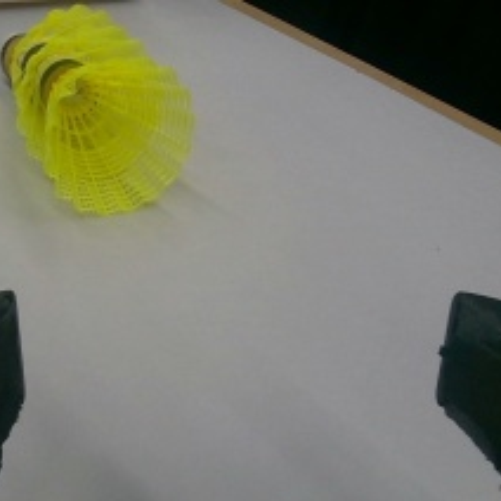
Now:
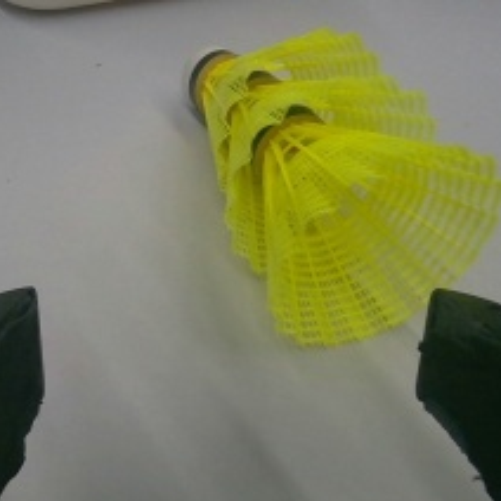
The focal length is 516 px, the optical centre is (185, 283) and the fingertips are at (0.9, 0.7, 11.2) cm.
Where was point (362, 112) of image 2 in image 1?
[111, 59]
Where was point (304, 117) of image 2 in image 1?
[72, 65]
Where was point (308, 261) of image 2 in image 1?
[86, 164]
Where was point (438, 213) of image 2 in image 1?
[166, 123]
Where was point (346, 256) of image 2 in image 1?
[114, 162]
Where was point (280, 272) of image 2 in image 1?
[64, 171]
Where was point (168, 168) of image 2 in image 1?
out of view
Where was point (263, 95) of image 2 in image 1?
[43, 47]
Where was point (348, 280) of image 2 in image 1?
[116, 177]
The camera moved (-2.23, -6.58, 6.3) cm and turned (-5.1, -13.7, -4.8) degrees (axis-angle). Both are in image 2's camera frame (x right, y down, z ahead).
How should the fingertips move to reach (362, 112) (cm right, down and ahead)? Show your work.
In image 1: (111, 59)
Lens distortion: small
Without the rotation = (111, 59) rotated by (5.1, 13.7, 4.8) degrees = (256, 2)
Shift in y = 2 - 112 = -110 px
Pixels from centre = 2 - 283 = -281 px
Depth = (focal length * move down - pixels from centre * move ahead) / shift = (516 * (-6.58) - (-281) * 6.3) / (-110) = (-3395.28 - (-1770.3)) / (-110) = -1624.98 / (-110) = 14.8 cm
Right of the camera = (x - centre x) * depth / focal length = (362 - 185) * 14.8 / 516 = 5.1 cm
Down from the camera = (y - centre y) * depth / focal length = (112 - 283) * 14.8 / 516 = -4.9 cm
Offset = (right, down, depth) - fingertips = (5.1, -4.9, 14.8) - (0.9, 0.7, 11.2) = (4.2, -5.6, 3.6) cm
Between the fingers? no
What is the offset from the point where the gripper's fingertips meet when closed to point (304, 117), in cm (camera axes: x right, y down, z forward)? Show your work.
In image 1: (72, 65)
Lens distortion: small
Without the rotation = (72, 65) rotated by (5.1, 13.7, 4.8) degrees = (216, 10)
Shift in y = 10 - 117 = -107 px
Pixels from centre = 10 - 283 = -273 px
Depth = (focal length * move down - pixels from centre * move ahead) / shift = (516 * (-6.58) - (-273) * 6.3) / (-107) = (-3395.28 - (-1719.9)) / (-107) = -1675.38 / (-107) = 15.7 cm
Right of the camera = (x - centre x) * depth / focal length = (304 - 185) * 15.7 / 516 = 3.6 cm
Down from the camera = (y - centre y) * depth / focal length = (117 - 283) * 15.7 / 516 = -5.1 cm
Offset = (right, down, depth) - fingertips = (3.6, -5.1, 15.7) - (0.9, 0.7, 11.2) = (2.7, -5.8, 4.5) cm
Between the fingers? no
